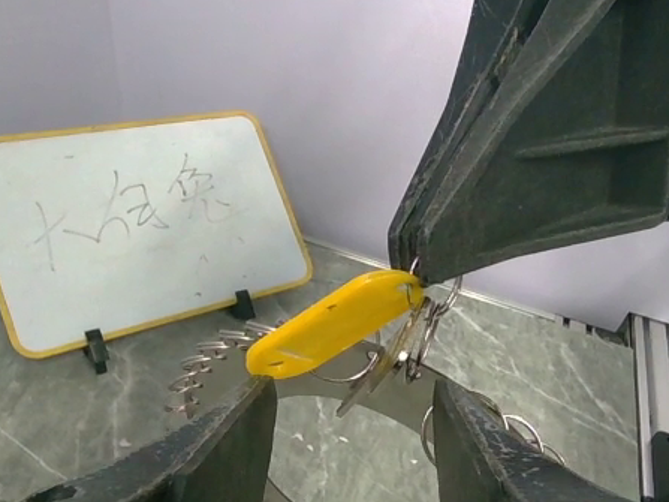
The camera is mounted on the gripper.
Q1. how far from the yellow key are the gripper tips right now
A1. approx. 1.2 inches

